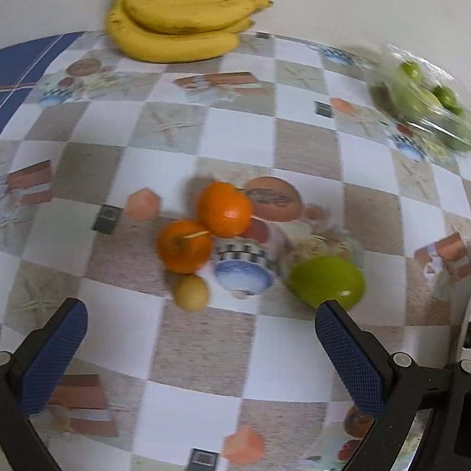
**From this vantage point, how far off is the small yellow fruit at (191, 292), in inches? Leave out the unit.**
6.8

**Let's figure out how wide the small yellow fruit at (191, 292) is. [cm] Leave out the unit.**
2.4

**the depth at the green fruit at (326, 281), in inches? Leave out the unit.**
6.3

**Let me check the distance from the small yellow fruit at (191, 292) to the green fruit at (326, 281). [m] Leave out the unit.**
0.088

